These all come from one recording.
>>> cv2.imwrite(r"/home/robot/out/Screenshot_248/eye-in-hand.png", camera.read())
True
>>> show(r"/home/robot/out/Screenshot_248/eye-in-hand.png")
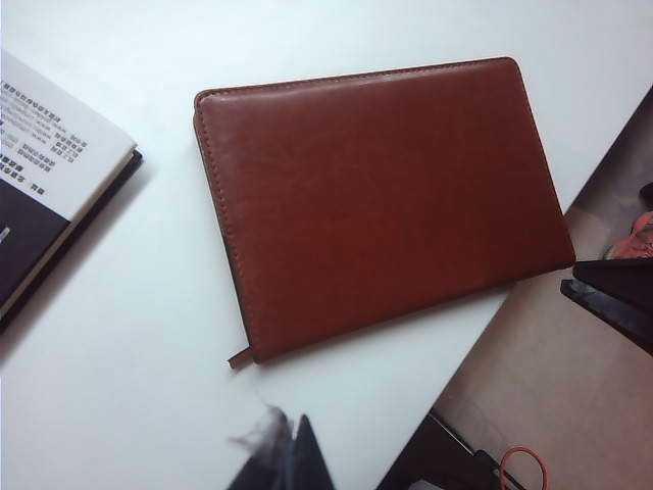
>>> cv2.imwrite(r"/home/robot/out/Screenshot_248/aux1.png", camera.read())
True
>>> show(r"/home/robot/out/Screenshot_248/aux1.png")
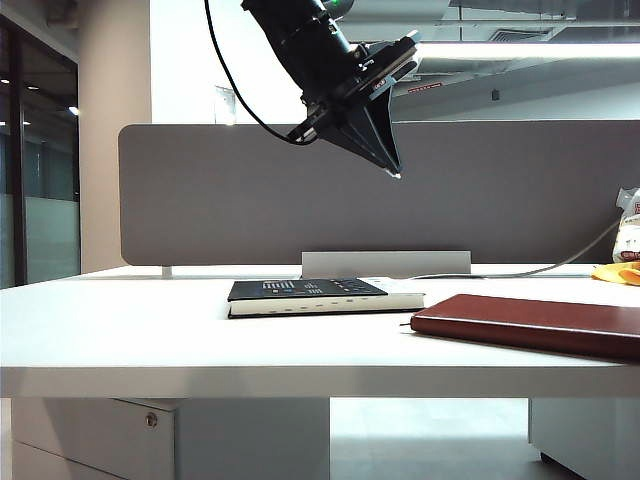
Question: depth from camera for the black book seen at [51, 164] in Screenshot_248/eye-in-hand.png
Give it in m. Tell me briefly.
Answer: Roughly 0.217 m from the viewpoint.

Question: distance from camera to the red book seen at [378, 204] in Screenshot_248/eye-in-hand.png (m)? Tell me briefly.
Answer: About 0.267 m.

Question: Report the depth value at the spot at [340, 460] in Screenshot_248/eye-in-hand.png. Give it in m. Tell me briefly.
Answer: Close to 0.261 m.

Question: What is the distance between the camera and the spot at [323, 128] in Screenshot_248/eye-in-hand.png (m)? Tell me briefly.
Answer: Estimated at 0.263 m.

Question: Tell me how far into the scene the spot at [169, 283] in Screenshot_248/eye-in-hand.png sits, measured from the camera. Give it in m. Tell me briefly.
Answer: Depth: 0.248 m.

